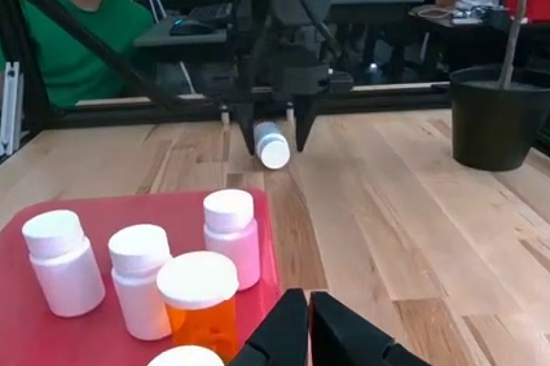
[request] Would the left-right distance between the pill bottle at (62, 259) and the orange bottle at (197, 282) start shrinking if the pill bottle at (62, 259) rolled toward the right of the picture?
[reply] yes
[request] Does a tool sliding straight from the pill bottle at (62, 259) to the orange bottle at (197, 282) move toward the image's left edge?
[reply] no
